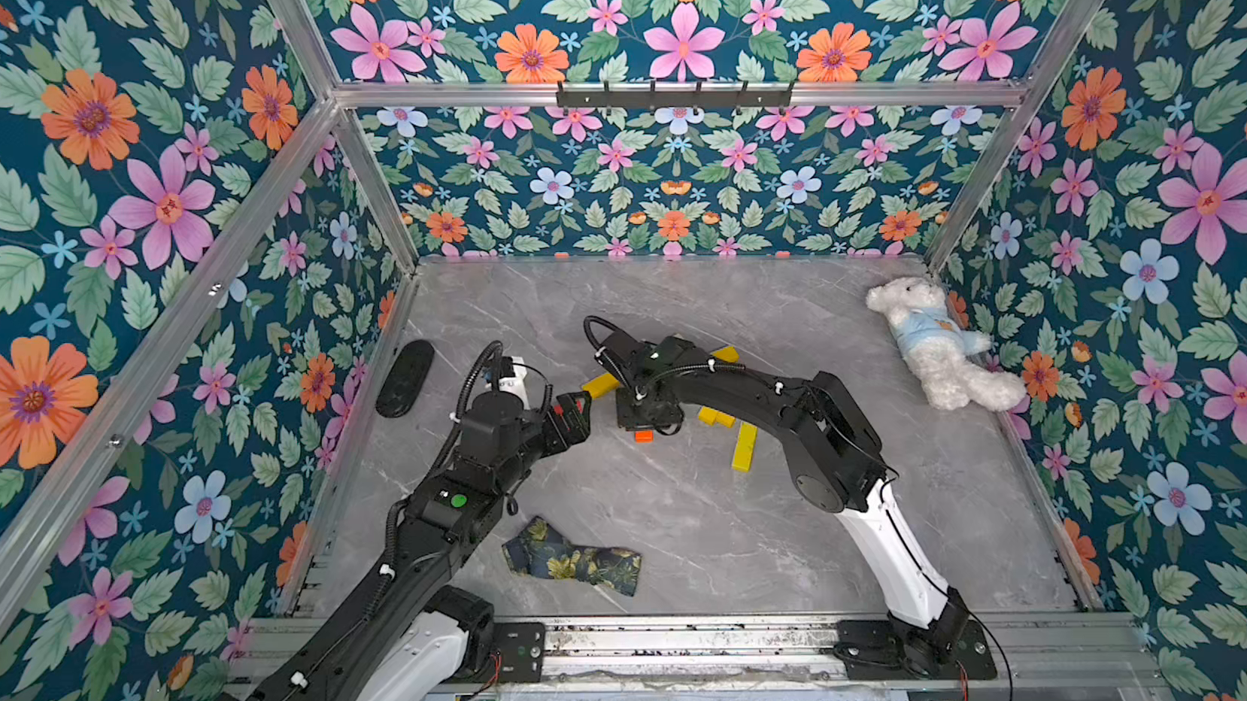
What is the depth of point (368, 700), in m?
0.51
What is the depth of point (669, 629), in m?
0.78
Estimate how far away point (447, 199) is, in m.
1.14
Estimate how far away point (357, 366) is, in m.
1.08
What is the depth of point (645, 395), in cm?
72.6
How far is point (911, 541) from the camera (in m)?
0.63
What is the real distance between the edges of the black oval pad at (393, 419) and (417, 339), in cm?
16.7
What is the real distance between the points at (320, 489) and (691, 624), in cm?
66.3
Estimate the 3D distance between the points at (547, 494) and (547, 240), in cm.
56.4
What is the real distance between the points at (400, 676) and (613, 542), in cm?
35.9
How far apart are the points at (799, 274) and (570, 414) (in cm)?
70.1
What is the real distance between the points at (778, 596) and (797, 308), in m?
0.56
